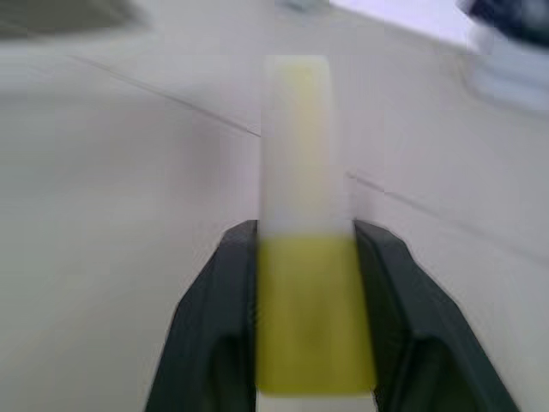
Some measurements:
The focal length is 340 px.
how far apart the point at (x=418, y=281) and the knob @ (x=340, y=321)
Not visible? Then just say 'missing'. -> missing
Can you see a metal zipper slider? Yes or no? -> No.
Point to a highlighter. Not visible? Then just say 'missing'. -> (x=303, y=232)
